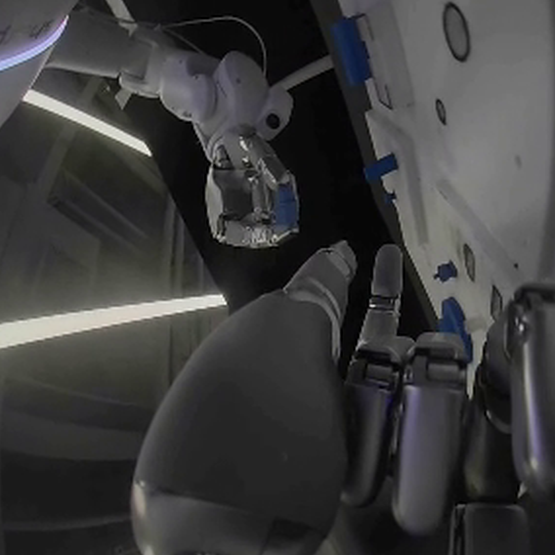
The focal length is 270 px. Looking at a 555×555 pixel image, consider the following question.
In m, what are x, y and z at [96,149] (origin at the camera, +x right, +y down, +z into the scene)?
(-1.558, -0.891, 1.910)

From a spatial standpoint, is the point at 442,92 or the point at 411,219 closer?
the point at 442,92

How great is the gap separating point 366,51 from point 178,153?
1.259 meters

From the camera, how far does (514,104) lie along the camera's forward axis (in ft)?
0.196

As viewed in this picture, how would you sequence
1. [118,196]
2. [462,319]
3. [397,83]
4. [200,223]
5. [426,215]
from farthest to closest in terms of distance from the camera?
[118,196] > [200,223] > [426,215] > [462,319] > [397,83]

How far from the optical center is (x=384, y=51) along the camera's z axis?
6.35 inches

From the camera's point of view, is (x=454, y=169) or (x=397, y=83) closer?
(x=454, y=169)

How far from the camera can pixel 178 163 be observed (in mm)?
1305

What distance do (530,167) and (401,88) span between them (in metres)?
0.142

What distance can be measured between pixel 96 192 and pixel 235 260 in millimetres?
1414

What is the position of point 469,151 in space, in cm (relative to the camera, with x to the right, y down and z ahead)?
(9.5, -5.4, 10.5)

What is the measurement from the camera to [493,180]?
91 millimetres

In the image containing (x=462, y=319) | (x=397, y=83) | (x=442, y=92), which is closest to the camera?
(x=442, y=92)

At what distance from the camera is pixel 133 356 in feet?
6.261

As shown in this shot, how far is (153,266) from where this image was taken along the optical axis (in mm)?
2214

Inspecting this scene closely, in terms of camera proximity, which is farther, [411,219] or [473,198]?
[411,219]

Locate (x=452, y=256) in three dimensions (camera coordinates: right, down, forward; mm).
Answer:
(140, -16, 182)

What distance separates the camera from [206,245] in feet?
4.773

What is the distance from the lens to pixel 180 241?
2.524 meters

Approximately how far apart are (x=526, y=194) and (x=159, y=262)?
249.1 cm

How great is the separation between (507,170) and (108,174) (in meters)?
2.551

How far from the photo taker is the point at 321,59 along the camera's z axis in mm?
1034
